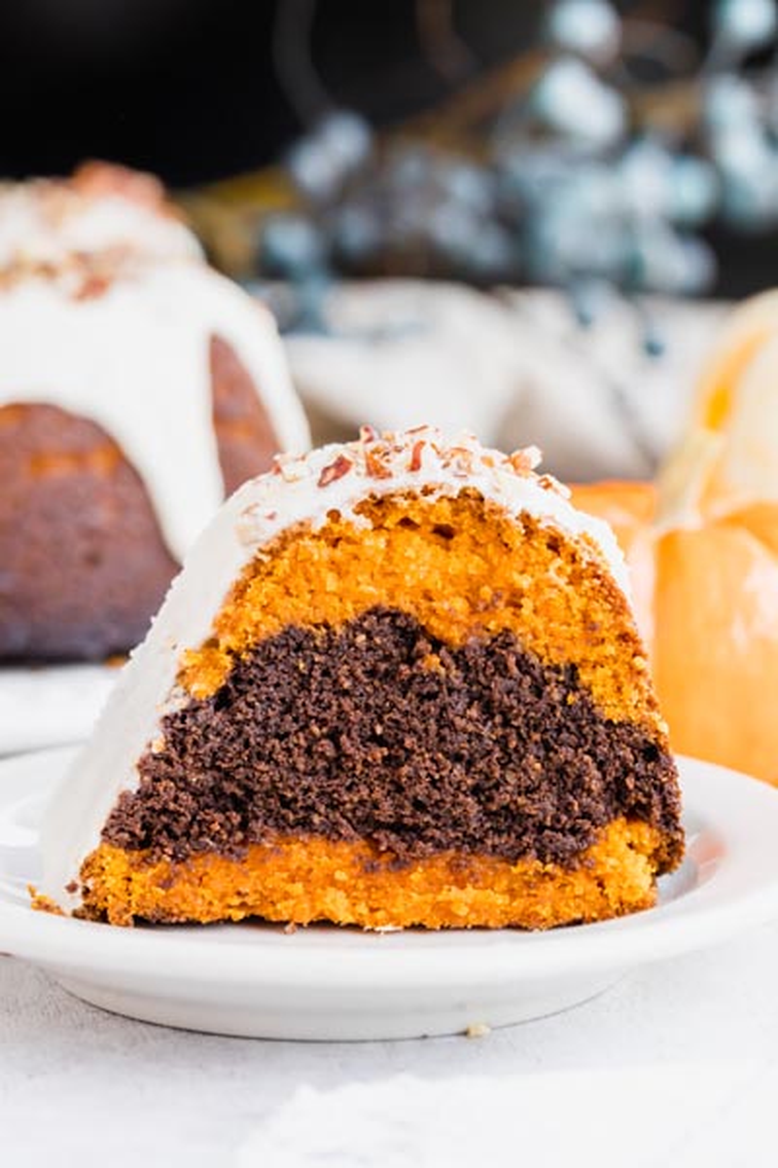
The distance between the lens and point [582, 787] is 401 mm.
The slice of bundt cake at [378, 709] is at a depth of 400 mm.
In the real scene, the slice of bundt cake at [378, 709] and the chocolate cake layer at [395, 752] are separated by 7 mm, point to point.
Going straight from point [582, 787] to the orange pumpkin cake layer at [380, 884] covers 35 mm.
The chocolate cake layer at [395, 752] is at a depth of 400 mm.
Between point [740, 559] and the orange pumpkin cake layer at [380, 884], the more distant from the lens is point [740, 559].
Comparing how far point [726, 475] and point [411, 695] are from the camera, the nearer is point [411, 695].
